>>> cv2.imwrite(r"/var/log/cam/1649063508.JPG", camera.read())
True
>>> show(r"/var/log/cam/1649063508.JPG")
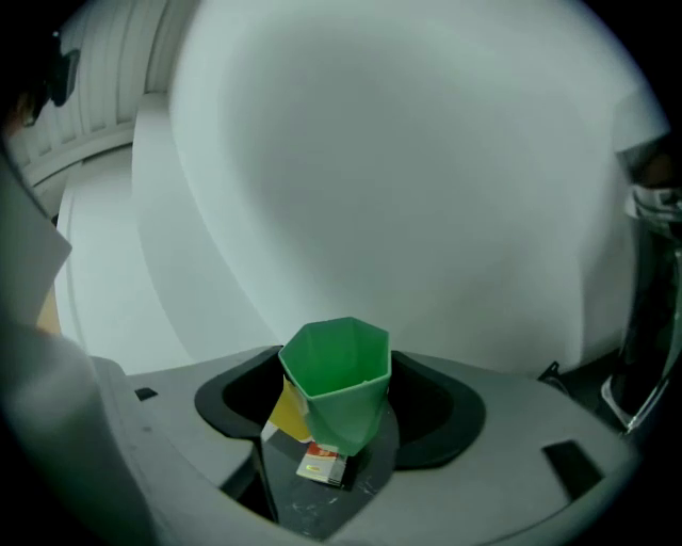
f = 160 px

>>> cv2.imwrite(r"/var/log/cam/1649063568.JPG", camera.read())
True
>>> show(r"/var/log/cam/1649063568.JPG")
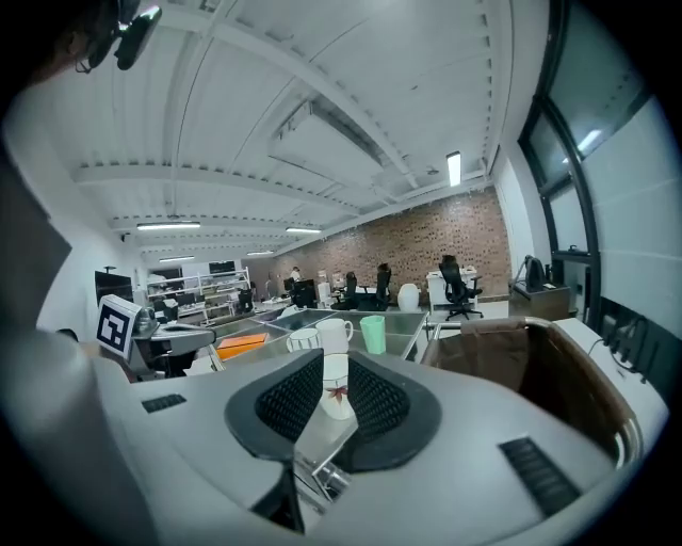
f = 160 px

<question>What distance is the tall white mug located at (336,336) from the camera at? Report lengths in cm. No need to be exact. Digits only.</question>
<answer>44</answer>
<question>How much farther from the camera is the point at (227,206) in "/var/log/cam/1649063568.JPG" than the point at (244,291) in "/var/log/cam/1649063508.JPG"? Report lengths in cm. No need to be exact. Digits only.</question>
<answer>256</answer>
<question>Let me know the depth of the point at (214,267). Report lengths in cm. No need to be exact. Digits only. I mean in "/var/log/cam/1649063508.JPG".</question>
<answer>38</answer>
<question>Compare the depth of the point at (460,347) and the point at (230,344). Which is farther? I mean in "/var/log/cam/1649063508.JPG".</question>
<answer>point at (230,344)</answer>
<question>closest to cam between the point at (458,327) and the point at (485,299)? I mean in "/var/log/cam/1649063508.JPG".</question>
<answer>point at (485,299)</answer>
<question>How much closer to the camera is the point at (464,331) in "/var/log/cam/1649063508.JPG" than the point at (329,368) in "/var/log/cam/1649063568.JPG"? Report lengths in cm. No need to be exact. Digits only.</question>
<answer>11</answer>
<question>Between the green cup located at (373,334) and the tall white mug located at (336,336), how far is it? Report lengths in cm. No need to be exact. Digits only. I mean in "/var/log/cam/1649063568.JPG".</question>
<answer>10</answer>
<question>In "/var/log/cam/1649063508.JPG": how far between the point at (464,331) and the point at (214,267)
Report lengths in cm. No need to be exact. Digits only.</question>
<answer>53</answer>
